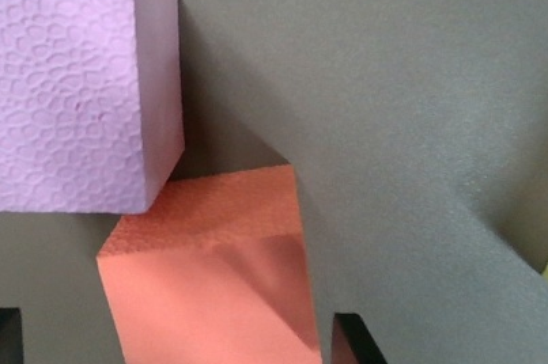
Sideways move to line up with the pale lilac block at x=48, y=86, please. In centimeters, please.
3.0 cm to the left, approximately.

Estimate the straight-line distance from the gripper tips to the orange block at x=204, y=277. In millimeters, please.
Looks like 30 mm.

